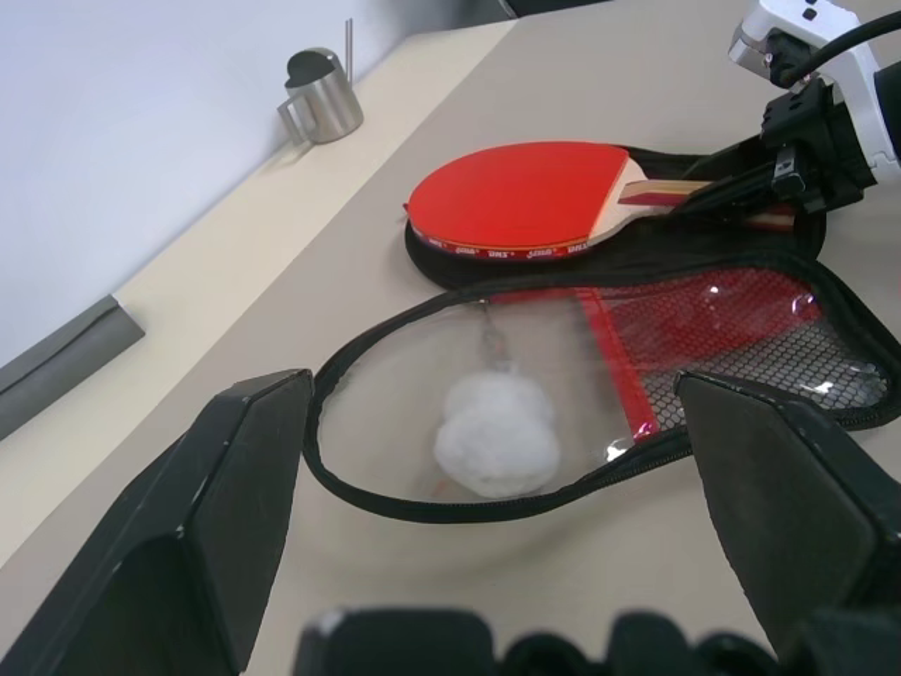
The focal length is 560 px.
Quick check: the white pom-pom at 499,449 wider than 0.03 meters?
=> yes
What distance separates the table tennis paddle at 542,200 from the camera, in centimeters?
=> 37.4
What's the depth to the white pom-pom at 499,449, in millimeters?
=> 236
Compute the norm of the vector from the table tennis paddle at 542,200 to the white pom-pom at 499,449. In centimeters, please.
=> 20.2
